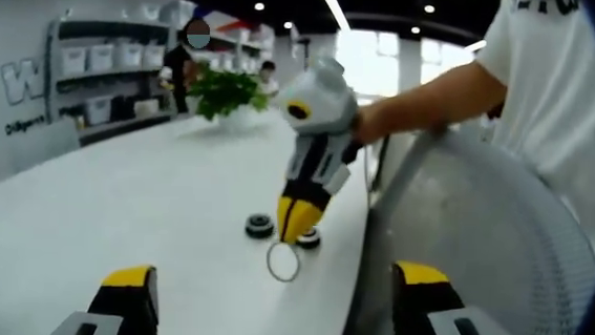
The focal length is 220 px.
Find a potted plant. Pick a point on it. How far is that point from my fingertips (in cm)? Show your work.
Where the fingertips would meet: at (276, 269), depth ≈ 11.6 cm
Potted plant: at (224, 92), depth ≈ 87.6 cm
Forward = object depth - fingertip depth = 87.6 - 11.6 = 76.0 cm
Right of the fingertips ≈ -19.3 cm
Down from the fingertips ≈ -35.6 cm
Straight-line distance = sqrt(forward^2 + right^2 + down^2) = sqrt(76.0^2 + (-19.3)^2 + (-35.6)^2) = 86.1 cm
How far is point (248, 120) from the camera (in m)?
1.005
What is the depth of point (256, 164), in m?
0.615
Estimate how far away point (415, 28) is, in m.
3.613
